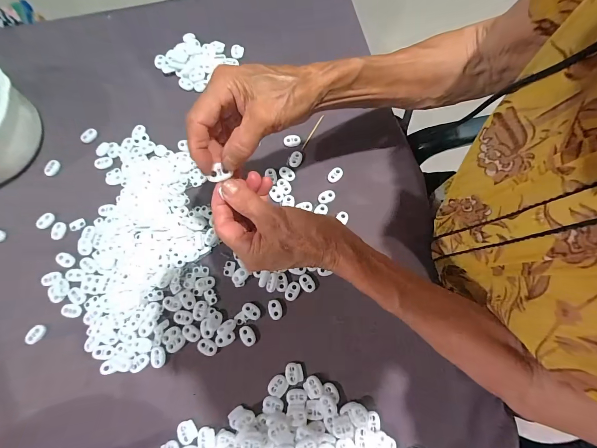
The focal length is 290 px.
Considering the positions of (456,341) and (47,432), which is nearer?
(456,341)

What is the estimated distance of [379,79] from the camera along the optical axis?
0.275m

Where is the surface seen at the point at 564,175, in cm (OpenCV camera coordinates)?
(18.9, -3.4, 20.9)

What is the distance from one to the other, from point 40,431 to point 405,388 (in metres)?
0.394

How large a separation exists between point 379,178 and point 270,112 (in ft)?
0.705

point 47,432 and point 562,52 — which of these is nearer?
point 562,52

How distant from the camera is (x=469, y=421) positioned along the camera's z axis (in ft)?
1.068

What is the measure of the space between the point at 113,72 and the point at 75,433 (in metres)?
0.457

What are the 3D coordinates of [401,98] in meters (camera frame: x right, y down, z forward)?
(0.105, -0.128, 0.299)

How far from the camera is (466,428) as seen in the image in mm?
323

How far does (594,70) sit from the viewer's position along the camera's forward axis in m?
0.189

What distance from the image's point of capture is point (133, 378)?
32.2 cm

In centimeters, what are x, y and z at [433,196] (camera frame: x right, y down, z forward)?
(18.9, -3.8, 41.3)

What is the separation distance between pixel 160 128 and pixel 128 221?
0.438 ft

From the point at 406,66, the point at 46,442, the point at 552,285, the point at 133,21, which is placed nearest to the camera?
the point at 552,285

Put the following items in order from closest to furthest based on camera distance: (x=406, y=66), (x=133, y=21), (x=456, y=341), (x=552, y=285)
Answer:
(x=552, y=285) < (x=456, y=341) < (x=406, y=66) < (x=133, y=21)

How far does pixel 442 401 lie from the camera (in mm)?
330

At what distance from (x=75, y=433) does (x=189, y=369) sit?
0.131 meters

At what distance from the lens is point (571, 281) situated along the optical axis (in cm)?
19.8

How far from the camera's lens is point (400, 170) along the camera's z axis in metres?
0.392

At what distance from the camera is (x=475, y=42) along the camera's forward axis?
0.289 metres

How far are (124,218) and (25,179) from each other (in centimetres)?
14.4

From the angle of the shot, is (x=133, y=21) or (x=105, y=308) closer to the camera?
(x=105, y=308)
